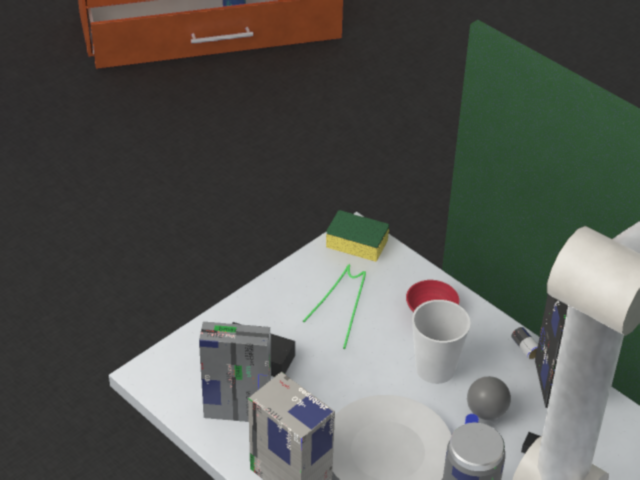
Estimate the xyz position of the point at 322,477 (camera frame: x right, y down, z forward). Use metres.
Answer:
(0.004, 0.340, 1.930)

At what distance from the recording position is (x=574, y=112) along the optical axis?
7.486 ft

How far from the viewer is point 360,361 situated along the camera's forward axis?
2.135 metres

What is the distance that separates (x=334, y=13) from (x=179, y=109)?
20.82 inches

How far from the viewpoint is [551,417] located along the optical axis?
5.489ft

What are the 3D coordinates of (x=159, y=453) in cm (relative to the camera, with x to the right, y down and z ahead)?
(-32.7, 43.5, 275.0)

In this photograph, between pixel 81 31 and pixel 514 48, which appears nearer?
pixel 514 48

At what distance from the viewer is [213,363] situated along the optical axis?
195.6cm

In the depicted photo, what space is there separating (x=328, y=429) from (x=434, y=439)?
21.8 centimetres

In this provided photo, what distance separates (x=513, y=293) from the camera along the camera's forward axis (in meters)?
2.643

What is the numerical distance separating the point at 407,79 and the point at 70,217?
40.19 inches

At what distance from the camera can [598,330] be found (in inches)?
60.10

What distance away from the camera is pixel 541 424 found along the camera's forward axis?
2050 millimetres

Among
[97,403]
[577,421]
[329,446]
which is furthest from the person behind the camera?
[97,403]

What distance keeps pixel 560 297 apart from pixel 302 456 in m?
0.497

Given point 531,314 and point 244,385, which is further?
point 531,314

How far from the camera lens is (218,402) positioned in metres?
2.016
